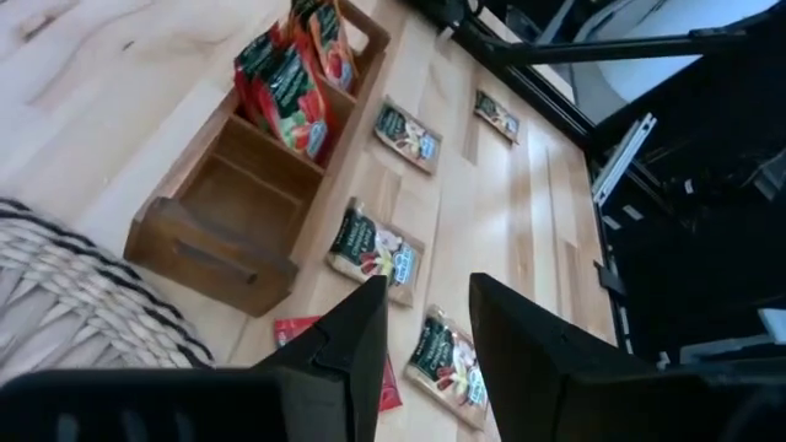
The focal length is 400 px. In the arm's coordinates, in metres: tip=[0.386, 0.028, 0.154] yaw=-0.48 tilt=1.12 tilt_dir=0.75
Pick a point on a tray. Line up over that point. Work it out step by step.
Tray: pixel (252, 198)
Going straight down, the gripper lands at: (248, 407)
Offset right in the image ≈ -0.032 m
Offset up in the image ≈ 0.118 m
Image right, in the arm's axes = (cos(yaw), sin(yaw)) = (cos(-0.48), sin(-0.48)) = (0.887, -0.462)
Image up, in the arm's axes = (-sin(yaw), cos(yaw)) = (0.462, 0.887)
Move = offset right * image right + offset up * image up = -0.032 * (0.887, -0.462) + 0.118 * (0.462, 0.887) = (0.026, 0.119) m
New position = tip + move = (0.386, 0.028) + (0.026, 0.119) = (0.412, 0.147) m
Distance to move = sqrt(0.026^2 + 0.119^2) = 0.122 m
Lined up before the move (within 0.02 m)? 0.122 >= 0.02, so no
